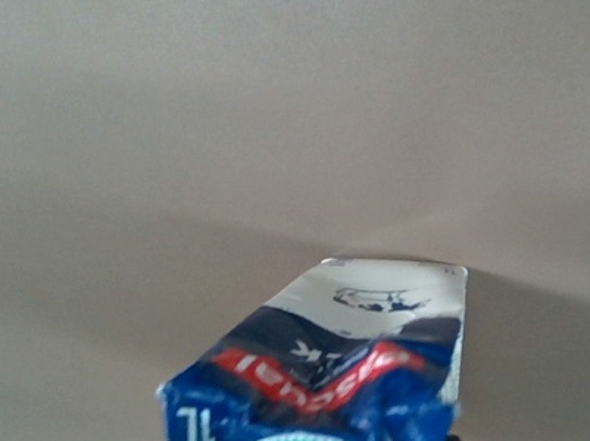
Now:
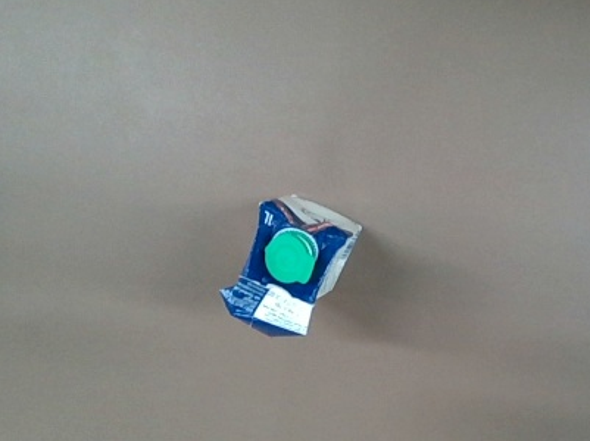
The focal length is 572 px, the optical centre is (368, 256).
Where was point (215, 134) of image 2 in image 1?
[208, 104]
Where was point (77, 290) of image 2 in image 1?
[17, 348]
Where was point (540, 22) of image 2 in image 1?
out of view
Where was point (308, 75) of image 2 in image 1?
out of view
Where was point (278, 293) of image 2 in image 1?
out of view
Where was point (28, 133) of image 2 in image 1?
out of view
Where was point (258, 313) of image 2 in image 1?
out of view
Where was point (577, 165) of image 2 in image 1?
out of view
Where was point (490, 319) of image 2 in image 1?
out of view
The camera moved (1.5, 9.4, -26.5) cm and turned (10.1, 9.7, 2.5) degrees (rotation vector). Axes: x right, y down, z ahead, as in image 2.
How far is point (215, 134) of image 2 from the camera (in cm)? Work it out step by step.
Same point in image 1: (208, 104)
Lens distortion: small
Corrected for the turn = (208, 104) rotated by (-10.1, -9.7, -2.5) degrees = (99, 211)
Parallax in x = 99 - 215 = -116 px
Pixels from centre = 99 - 368 = -269 px
Depth = (focal length · move right - pixels from centre · move ahead) / parallax = (572 · 1.5 - (-269) · (-26.5)) / (-116) = (858 - 7128.5) / (-116) = -6270.5 / (-116) = 54.1 cm
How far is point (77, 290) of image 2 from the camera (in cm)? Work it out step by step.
Same point in image 1: (17, 348)
Lens distortion: small
Corrected for the turn = (17, 348) rotated by (-10.1, -9.7, -2.5) degrees = (-150, 498)
Parallax in x = -150 - 77 = -227 px
Pixels from centre = -150 - 368 = -518 px
Depth = (focal length · move right - pixels from centre · move ahead) / parallax = (572 · 1.5 - (-518) · (-26.5)) / (-227) = (858 - 13727) / (-227) = -12869 / (-227) = 56.7 cm
